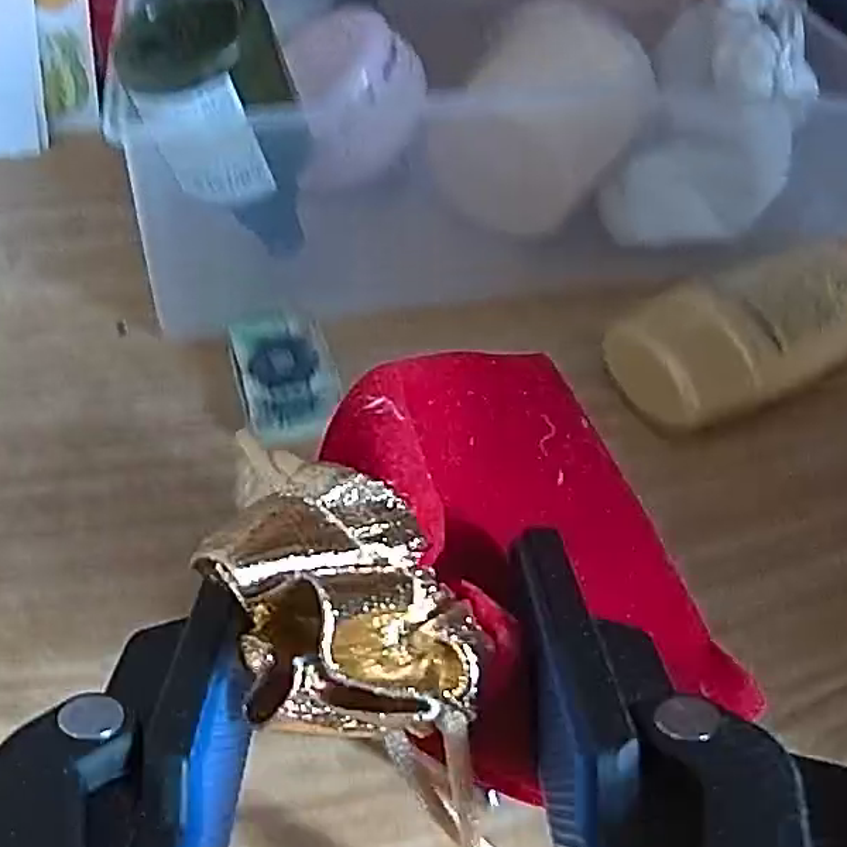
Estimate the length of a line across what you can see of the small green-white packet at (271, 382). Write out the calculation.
True size ≈ 2.7 cm
Endpoints: (237, 393), (333, 364)
Size in pixels = √((333 − 237)² + (393 − 364)²) = 100 px
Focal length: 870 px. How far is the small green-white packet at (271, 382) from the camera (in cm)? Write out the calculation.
Depth = focal length × true size / size in pixels = 870 × 2.7 / 100 = 23.5 cm
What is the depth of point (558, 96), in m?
0.218
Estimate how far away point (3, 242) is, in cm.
28.1
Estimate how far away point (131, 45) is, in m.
0.203
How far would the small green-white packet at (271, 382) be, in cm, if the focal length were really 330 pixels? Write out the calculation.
Depth = focal length × true size / size in pixels = 330 × 2.7 / 100 = 8.9 cm
